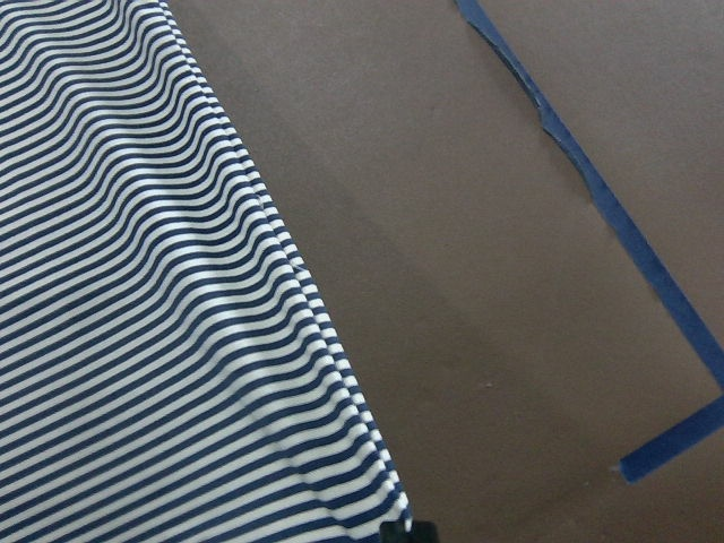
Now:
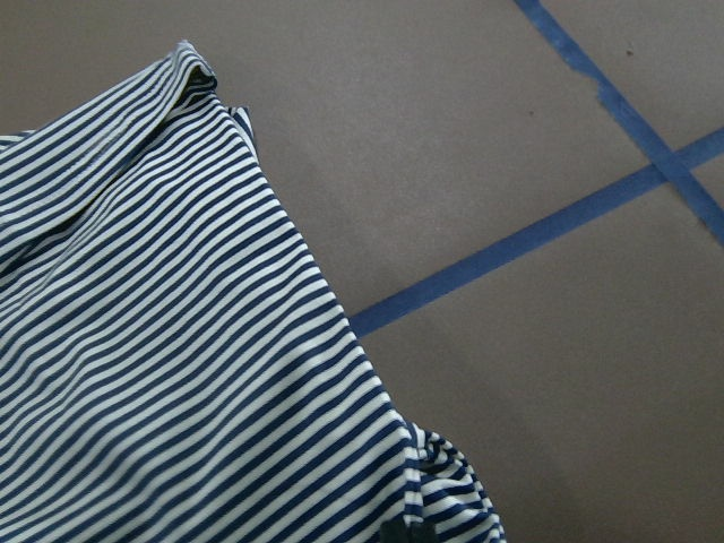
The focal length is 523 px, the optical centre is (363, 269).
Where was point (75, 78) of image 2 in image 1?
out of view
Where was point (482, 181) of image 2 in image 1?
out of view
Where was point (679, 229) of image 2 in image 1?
out of view
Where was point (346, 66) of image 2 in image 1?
out of view
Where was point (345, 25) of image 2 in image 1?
out of view
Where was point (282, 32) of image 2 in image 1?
out of view
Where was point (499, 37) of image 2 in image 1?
out of view
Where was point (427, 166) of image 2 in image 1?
out of view
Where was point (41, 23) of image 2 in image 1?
out of view
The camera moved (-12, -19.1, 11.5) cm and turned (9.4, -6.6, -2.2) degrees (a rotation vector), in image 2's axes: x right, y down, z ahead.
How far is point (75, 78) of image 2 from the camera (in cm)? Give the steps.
Same point in image 1: out of view, so can't triangulate
Depth by eye ≈ 28.8 cm
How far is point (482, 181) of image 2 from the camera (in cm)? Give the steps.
Same point in image 1: out of view, so can't triangulate
Depth by eye ≈ 23.2 cm
